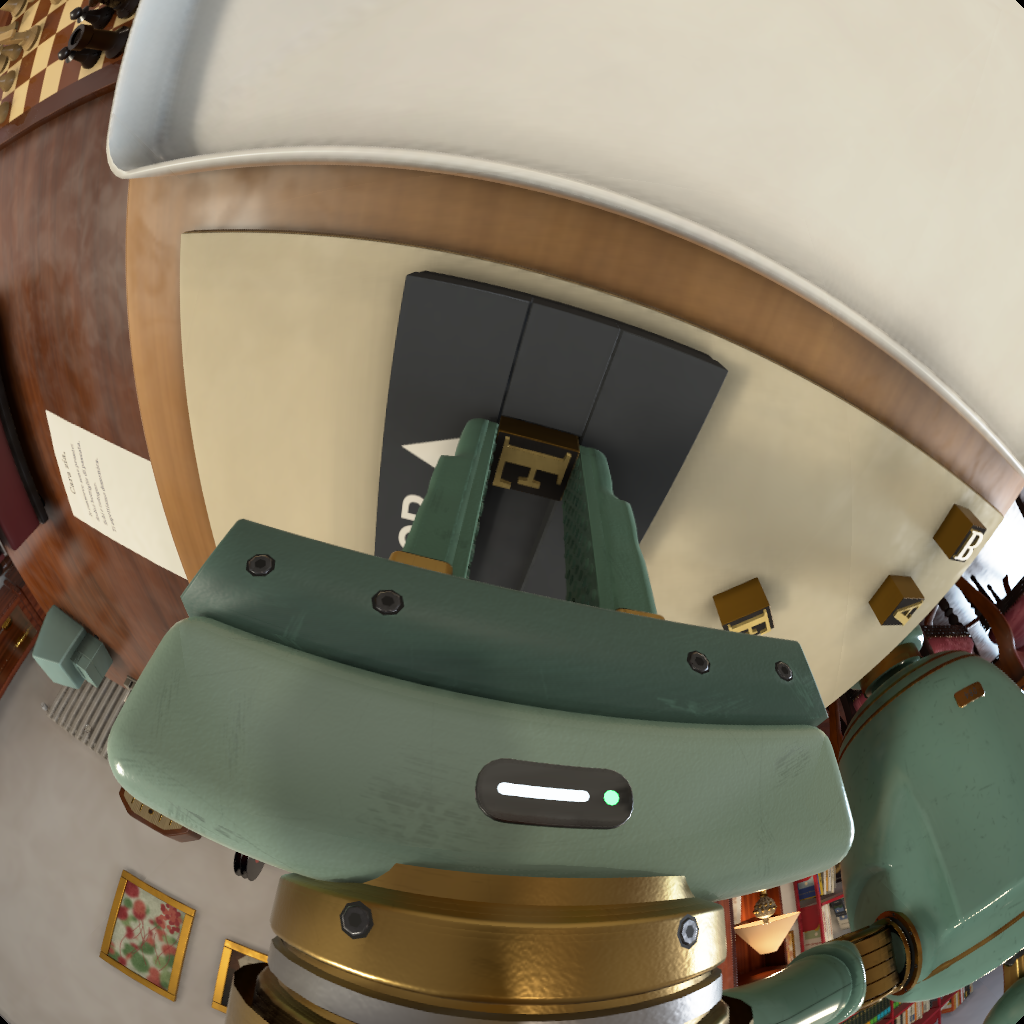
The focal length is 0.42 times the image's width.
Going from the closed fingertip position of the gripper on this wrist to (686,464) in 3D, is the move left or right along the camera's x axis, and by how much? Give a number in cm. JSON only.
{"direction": "right", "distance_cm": 6.7}

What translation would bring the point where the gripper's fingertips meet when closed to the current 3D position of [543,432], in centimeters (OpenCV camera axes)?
(0.4, -0.8, -0.7)

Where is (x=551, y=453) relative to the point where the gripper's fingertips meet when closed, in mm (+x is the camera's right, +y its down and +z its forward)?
(6, 0, -10)

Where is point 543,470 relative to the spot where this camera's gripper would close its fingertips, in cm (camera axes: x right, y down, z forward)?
(0.4, 0.5, -0.8)

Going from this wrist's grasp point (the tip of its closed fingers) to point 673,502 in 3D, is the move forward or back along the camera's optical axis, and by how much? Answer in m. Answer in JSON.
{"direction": "forward", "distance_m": 0.034}

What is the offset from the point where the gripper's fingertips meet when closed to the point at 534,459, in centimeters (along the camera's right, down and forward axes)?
(0.1, 0.2, -1.0)

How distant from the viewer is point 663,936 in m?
0.03

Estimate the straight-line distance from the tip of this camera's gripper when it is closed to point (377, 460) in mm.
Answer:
73

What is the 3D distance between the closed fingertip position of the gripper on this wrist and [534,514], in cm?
3.9

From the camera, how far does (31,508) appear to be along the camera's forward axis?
29.6 centimetres

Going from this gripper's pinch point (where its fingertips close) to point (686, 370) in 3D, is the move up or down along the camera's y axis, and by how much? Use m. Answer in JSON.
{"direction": "up", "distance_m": 0.028}

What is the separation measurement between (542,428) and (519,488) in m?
0.02

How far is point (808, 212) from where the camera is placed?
0.11 metres

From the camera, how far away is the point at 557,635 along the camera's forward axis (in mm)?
63

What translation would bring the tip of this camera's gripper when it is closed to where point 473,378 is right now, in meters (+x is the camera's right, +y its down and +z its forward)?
(-0.020, -0.025, -0.013)

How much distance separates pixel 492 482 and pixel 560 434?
0.03 metres

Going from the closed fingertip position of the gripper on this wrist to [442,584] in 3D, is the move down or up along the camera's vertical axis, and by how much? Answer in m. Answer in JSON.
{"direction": "down", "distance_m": 0.030}

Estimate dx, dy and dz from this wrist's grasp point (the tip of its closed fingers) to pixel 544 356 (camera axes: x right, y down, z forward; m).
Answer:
(0.004, -0.031, -0.019)

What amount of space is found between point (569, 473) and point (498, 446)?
26 millimetres

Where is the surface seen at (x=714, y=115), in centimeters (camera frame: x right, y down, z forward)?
(7.0, -13.6, 9.2)
